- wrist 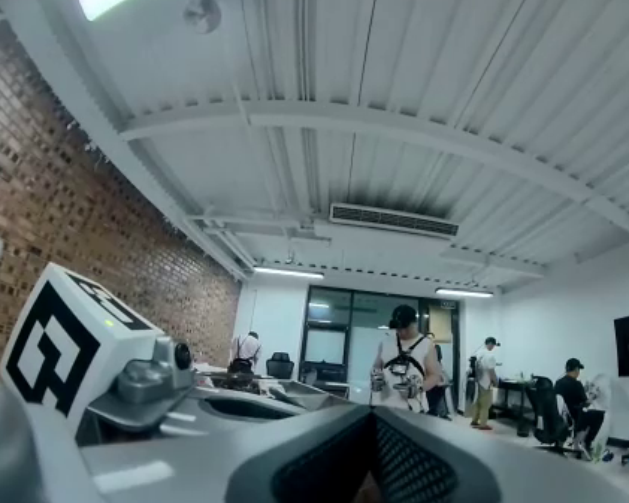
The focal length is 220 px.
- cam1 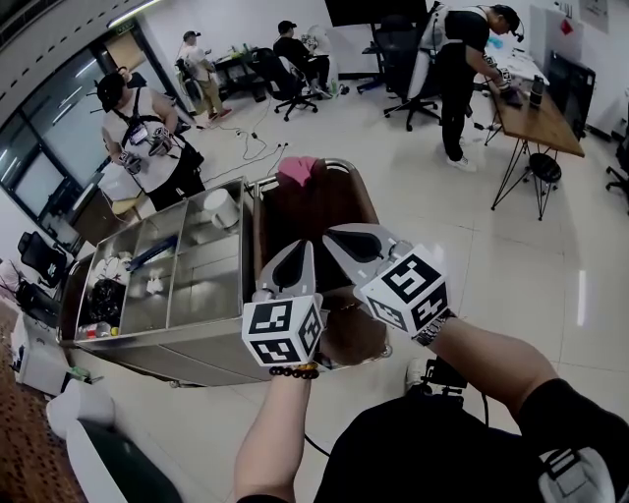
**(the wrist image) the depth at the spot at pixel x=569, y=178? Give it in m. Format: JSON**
{"answer_m": 1.53}

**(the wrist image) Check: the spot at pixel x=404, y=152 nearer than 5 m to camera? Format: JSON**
{"answer": true}

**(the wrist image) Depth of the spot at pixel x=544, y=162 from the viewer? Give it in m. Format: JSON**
{"answer_m": 1.60}

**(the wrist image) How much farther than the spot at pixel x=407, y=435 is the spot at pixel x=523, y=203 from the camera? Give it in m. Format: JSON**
{"answer_m": 2.12}

